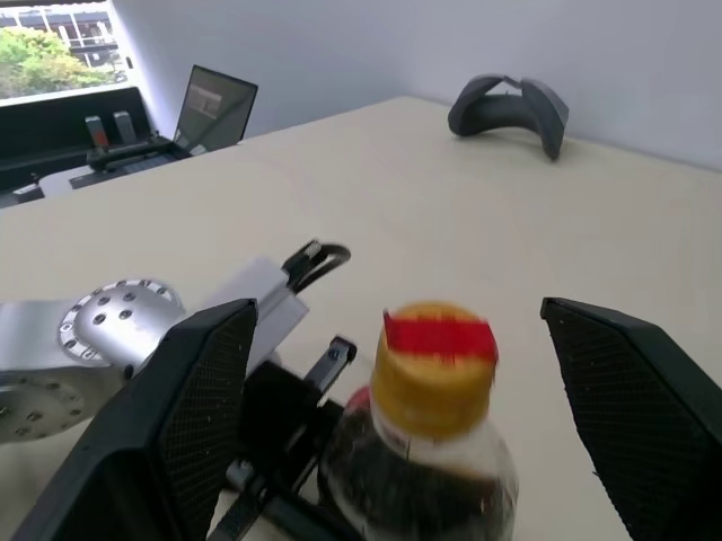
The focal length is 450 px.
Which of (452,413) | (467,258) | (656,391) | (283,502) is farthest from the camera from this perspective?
(467,258)

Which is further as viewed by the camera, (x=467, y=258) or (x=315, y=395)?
(x=467, y=258)

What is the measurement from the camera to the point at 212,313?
89 millimetres

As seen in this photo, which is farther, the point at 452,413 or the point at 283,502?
the point at 283,502

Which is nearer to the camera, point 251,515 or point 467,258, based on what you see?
point 251,515

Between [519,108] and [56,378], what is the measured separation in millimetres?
602

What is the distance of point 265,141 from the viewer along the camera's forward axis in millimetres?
691

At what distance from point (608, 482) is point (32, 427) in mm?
247

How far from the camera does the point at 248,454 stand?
0.622 ft

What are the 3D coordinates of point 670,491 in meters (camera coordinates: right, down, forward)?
(0.045, 0.031, 0.063)

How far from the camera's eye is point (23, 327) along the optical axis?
0.21 metres

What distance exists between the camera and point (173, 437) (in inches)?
2.37

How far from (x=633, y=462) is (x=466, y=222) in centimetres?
41.8

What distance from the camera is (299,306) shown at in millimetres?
170

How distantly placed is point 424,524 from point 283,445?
87 millimetres

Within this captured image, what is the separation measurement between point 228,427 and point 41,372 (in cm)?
16.3

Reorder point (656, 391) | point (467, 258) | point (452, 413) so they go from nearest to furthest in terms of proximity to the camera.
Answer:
point (656, 391) < point (452, 413) < point (467, 258)

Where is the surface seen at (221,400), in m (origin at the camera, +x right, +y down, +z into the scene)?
(-0.024, 0.023, 0.080)

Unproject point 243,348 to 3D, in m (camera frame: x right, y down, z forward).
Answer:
(-0.024, 0.016, 0.093)

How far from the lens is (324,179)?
573 millimetres

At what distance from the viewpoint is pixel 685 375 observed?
0.07 m

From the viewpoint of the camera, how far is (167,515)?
0.200ft

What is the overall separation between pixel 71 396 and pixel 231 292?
0.375ft
